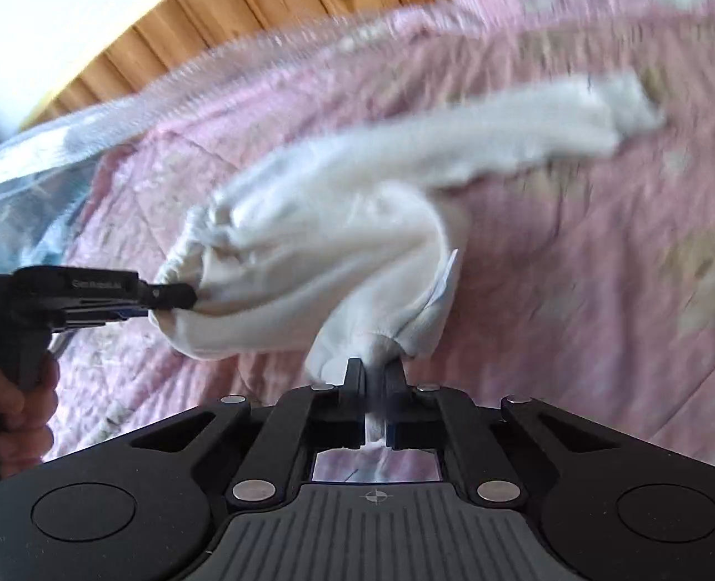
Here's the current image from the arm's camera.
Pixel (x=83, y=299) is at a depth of 0.191 m.
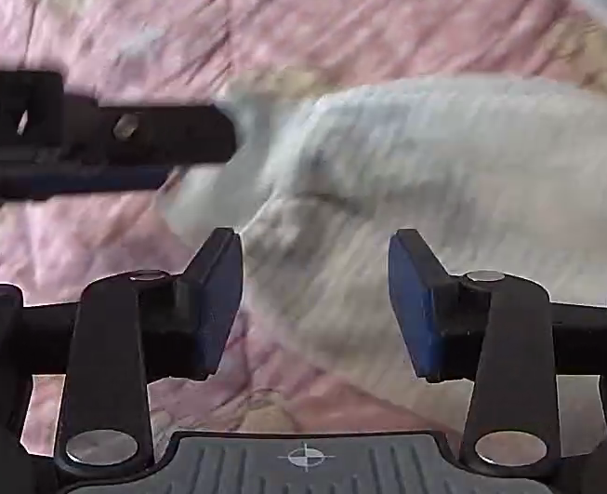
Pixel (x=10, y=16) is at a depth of 0.349 m.
